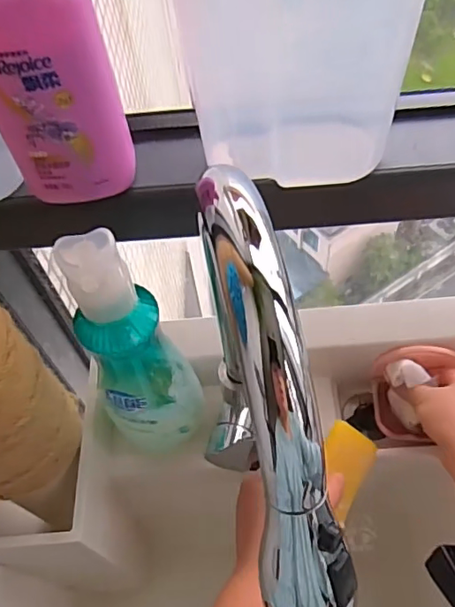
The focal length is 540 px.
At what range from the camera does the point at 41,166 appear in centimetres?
42.2

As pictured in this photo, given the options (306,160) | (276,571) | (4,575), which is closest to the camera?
(276,571)

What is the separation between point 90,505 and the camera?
0.503m

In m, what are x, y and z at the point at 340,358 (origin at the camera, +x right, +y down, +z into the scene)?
(0.133, 0.065, 0.626)

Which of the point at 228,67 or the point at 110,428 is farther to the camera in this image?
the point at 110,428

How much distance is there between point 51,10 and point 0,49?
0.040m

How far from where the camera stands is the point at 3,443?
0.416 m

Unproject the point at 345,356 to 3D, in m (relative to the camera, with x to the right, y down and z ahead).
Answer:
(0.138, 0.063, 0.626)

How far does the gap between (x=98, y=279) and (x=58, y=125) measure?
11.9 cm

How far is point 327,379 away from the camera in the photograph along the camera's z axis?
61.7 cm

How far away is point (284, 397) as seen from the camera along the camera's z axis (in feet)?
0.678

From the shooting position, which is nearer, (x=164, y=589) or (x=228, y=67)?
(x=228, y=67)

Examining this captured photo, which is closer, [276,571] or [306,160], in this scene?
[276,571]

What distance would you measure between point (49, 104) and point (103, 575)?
0.530 m

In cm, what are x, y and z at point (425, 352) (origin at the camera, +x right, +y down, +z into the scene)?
(20.9, 5.3, 56.1)

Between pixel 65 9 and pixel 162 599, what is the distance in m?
0.662

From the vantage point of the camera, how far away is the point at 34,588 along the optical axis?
1.823ft

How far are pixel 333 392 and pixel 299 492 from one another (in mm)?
397

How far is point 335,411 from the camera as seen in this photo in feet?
1.965

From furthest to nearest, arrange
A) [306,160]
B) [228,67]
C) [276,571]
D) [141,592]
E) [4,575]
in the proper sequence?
[141,592] > [4,575] > [306,160] > [228,67] > [276,571]

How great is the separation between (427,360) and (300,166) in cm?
26.0

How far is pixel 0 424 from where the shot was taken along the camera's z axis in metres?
0.404

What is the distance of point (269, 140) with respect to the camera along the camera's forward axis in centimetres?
42.2
